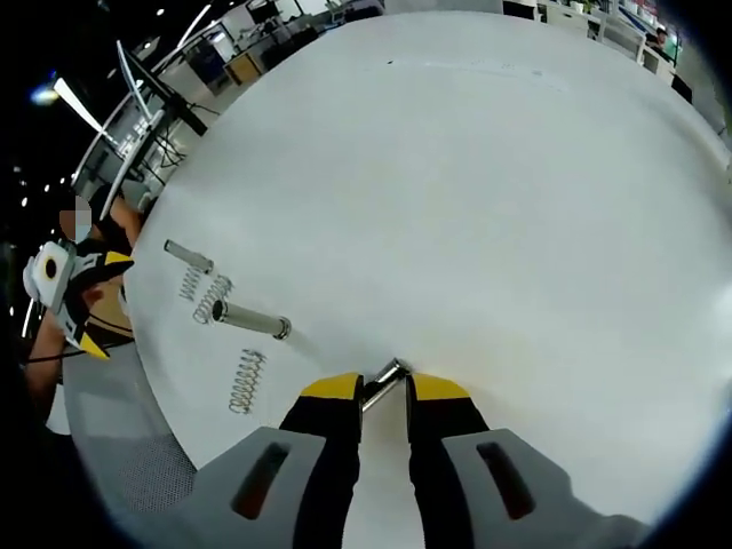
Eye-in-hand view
The camera is separated from the point at [349, 358] by 136mm.
By my estimate, the point at [532, 383] is 100mm from the camera.
The distance between the lens and the point at [328, 206] is 184mm.
From the camera's viewpoint, the farther of the point at [411, 96] and the point at [253, 348] is the point at [411, 96].
Of the point at [289, 195] and the point at [386, 368], the one in front from the camera's view is the point at [386, 368].
